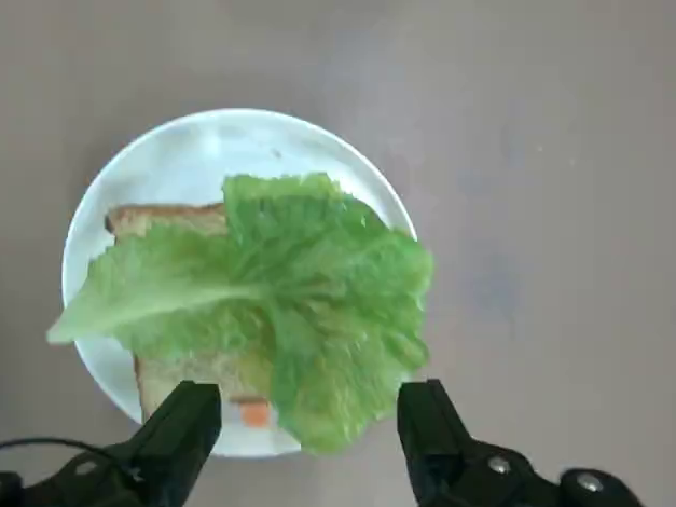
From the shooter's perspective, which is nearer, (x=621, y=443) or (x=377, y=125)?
(x=377, y=125)

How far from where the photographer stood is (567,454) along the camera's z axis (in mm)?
264

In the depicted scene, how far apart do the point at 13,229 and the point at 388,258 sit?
0.654 feet

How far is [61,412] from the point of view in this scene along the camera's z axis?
0.24 metres

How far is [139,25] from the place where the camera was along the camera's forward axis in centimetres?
20.9

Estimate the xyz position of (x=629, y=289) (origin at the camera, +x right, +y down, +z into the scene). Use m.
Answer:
(0.175, 0.022, 0.248)

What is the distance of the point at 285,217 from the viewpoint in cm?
20.0

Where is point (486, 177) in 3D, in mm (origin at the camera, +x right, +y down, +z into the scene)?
(83, -42, 232)

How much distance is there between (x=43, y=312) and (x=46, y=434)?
74 millimetres

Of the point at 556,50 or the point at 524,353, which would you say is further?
the point at 524,353

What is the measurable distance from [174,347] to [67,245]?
7.3 cm

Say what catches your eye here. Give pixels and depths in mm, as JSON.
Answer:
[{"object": "small round white plate", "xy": [194, 141], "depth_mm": 207}]

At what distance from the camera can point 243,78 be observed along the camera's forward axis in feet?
0.71

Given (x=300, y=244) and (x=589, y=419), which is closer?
(x=300, y=244)

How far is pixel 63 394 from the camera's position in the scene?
237mm

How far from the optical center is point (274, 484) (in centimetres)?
25.5

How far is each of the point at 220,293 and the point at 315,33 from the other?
140 millimetres

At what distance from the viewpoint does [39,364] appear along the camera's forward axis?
23.4cm
